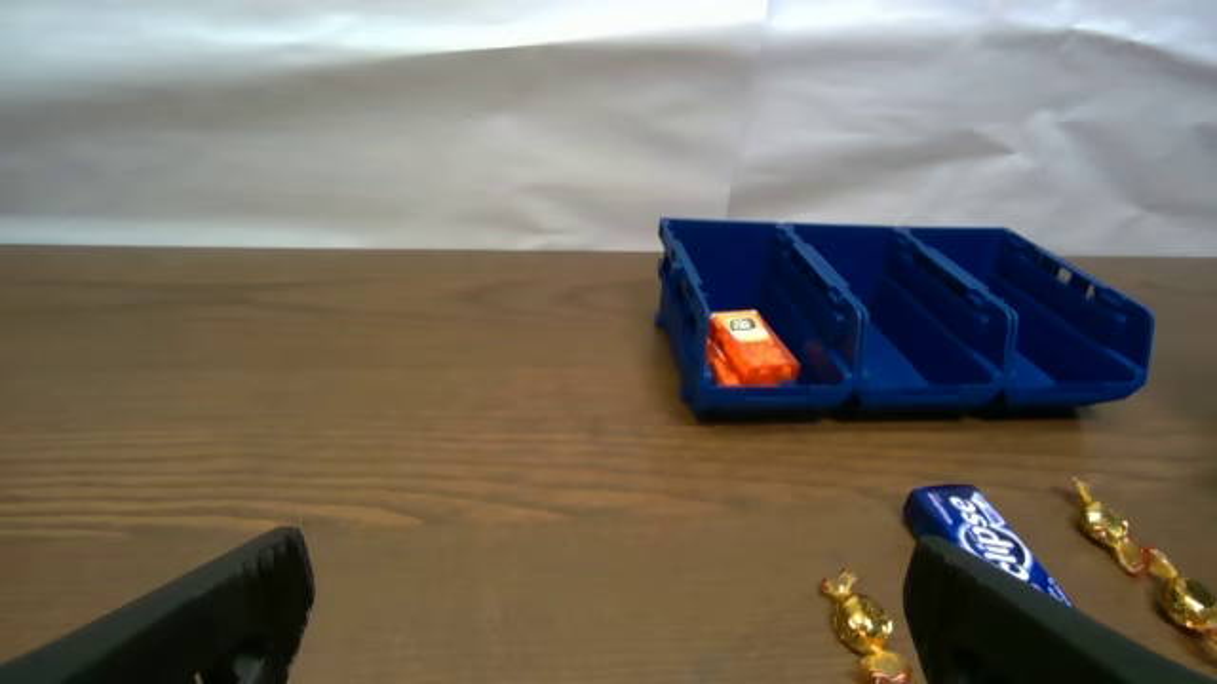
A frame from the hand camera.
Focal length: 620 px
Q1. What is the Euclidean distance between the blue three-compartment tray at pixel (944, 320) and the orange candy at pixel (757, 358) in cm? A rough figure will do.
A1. Roughly 16 cm in a straight line.

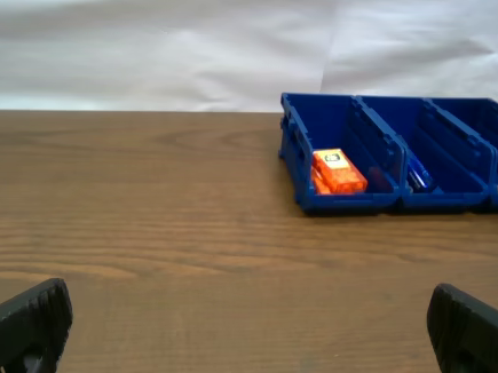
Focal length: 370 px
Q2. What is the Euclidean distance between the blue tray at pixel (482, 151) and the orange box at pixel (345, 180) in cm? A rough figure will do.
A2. Roughly 15 cm in a straight line.

